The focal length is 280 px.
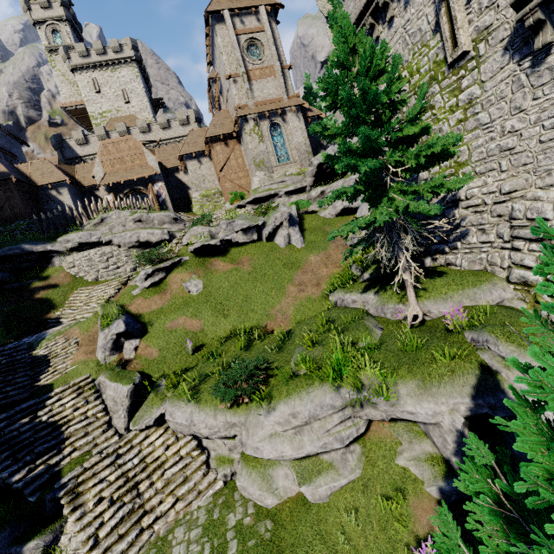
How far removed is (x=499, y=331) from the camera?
6.21 m

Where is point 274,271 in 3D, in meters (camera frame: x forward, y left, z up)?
(16.94, 0.13, 0.34)

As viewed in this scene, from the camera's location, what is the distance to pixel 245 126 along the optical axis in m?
25.8

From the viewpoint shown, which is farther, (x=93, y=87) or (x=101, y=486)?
(x=93, y=87)

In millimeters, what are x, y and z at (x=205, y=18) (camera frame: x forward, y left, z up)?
(24141, 6224, 22519)

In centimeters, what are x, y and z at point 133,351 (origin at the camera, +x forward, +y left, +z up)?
(1357, 702, -363)

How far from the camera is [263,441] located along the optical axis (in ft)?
25.2

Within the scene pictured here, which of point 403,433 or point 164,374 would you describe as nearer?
point 403,433

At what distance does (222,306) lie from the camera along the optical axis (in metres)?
15.2

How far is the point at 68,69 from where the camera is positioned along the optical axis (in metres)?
44.7

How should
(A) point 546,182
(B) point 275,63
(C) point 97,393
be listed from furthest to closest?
(B) point 275,63 > (C) point 97,393 > (A) point 546,182

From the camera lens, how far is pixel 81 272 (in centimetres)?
2106

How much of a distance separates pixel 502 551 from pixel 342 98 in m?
10.4

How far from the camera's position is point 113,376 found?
39.1 feet

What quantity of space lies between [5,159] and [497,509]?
1777 inches

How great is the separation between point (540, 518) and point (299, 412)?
18.5 feet

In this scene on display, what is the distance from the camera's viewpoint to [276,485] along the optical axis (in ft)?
25.6

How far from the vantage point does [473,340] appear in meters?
6.87

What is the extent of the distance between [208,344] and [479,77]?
14678 mm

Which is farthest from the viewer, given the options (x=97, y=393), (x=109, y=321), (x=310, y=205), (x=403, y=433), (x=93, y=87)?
(x=93, y=87)

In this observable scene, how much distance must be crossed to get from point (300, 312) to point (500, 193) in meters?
9.14

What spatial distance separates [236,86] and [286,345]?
997 inches

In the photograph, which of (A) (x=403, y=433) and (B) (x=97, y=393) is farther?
(B) (x=97, y=393)
